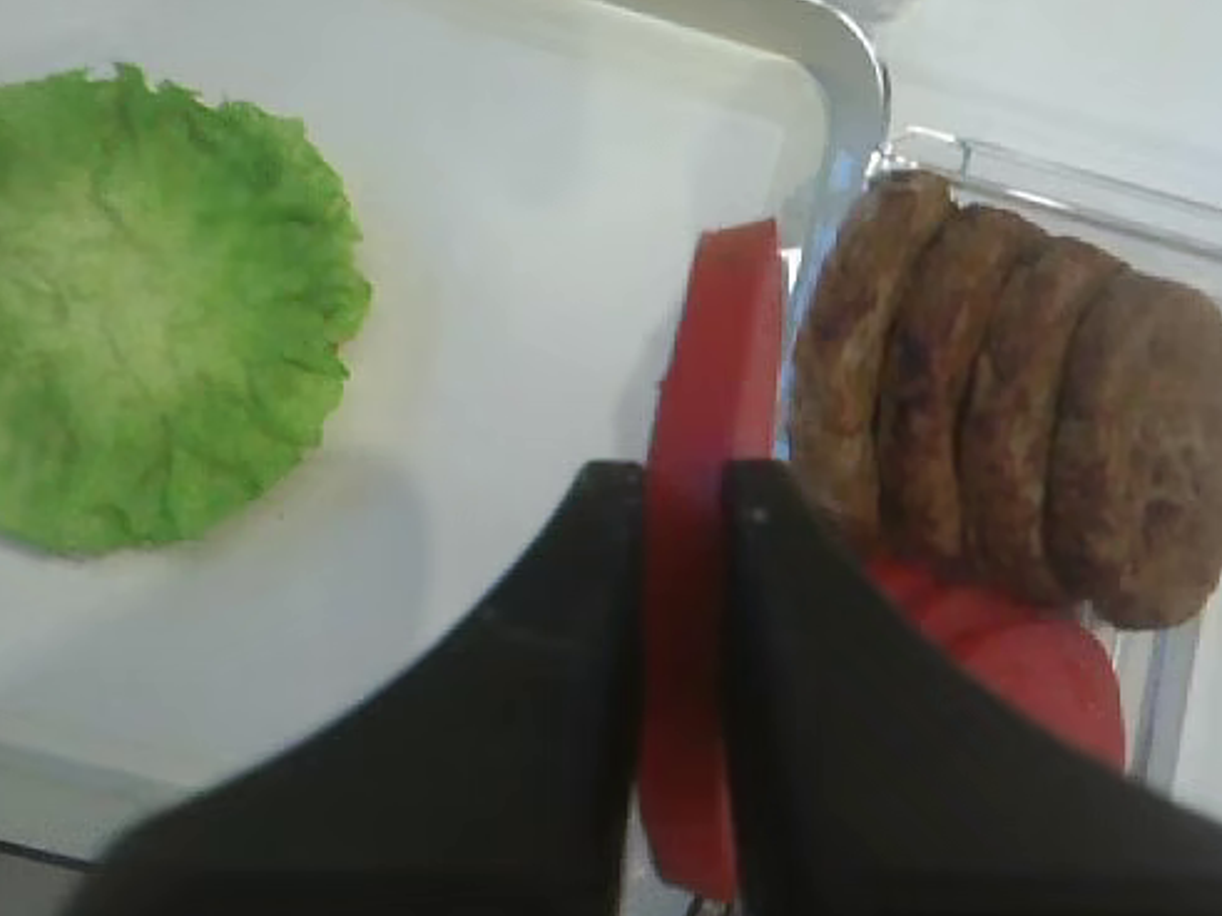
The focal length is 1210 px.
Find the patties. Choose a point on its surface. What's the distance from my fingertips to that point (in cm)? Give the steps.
Where the fingertips would meet: at (684, 552), depth ≈ 12.2 cm
Patties: at (1019, 419), depth ≈ 27.8 cm
Ahead = object depth - fingertip depth = 27.8 - 12.2 = 15.6 cm
Right of the fingertips ≈ 7.6 cm
Down from the fingertips ≈ 0.1 cm
Distance = √(ahead² + right² + down²) = √(15.6² + 7.6² + 0.1²) = 17.4 cm
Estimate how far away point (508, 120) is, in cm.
33.9
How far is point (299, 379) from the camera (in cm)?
30.4
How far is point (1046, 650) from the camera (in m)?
0.308
